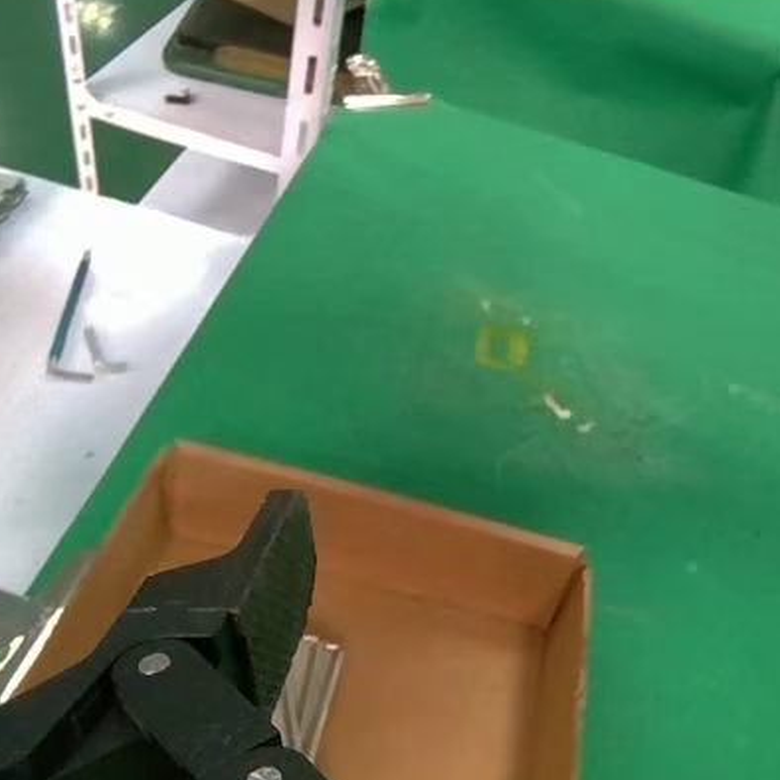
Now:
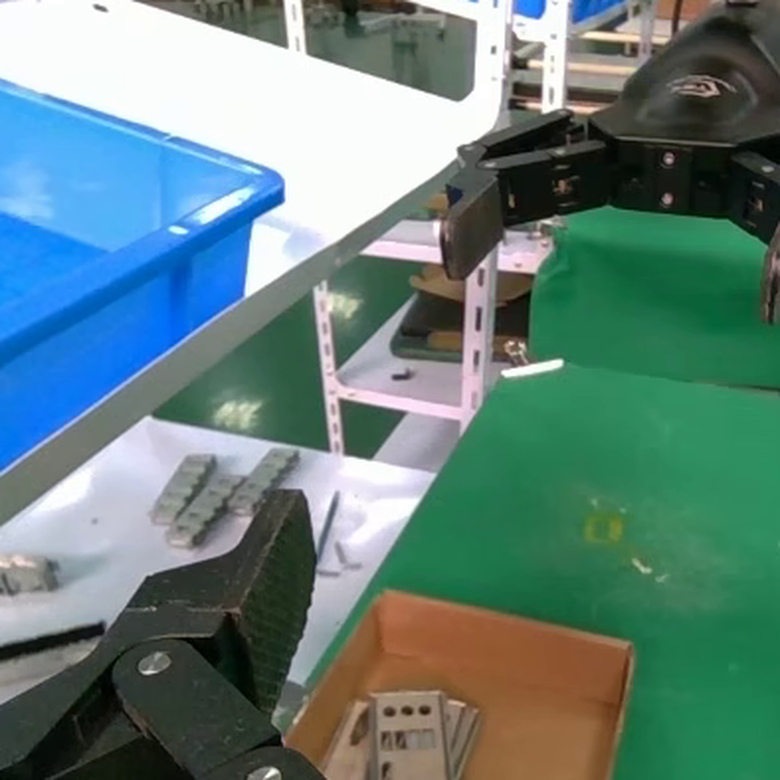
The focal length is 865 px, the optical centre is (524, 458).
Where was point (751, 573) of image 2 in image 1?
[701, 426]
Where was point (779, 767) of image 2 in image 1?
[766, 720]
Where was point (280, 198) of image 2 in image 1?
out of view
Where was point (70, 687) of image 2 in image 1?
on the gripper
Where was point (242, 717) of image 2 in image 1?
on the gripper
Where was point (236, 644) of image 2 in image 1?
on the gripper
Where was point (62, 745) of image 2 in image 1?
on the gripper
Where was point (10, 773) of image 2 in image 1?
on the gripper
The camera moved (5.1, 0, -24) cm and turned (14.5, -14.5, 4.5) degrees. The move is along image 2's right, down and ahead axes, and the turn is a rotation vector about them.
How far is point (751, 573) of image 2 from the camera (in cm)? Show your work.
Same point in image 1: (701, 426)
Lens distortion: small
Corrected for the turn = (701, 426) rotated by (-14.5, 14.5, -4.5) degrees = (961, 631)
Parallax in x = 961 - 751 = 210 px
Pixels from centre = 961 - 524 = 437 px
Depth = (focal length * move right - pixels from centre * move ahead) / parallax = (865 * 5.1 - 437 * (-24)) / 210 = (4411.5 - (-10488)) / 210 = 14899.5 / 210 = 71.0 cm
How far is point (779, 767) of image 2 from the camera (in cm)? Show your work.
Same point in image 1: (766, 720)
Lens distortion: small
Corrected for the turn = (766, 720) rotated by (-14.5, 14.5, -4.5) degrees = (1115, 1004)
Parallax in x = 1115 - 779 = 336 px
Pixels from centre = 1115 - 524 = 591 px
Depth = (focal length * move right - pixels from centre * move ahead) / parallax = (865 * 5.1 - 591 * (-24)) / 336 = (4411.5 - (-14184)) / 336 = 18595.5 / 336 = 55.3 cm
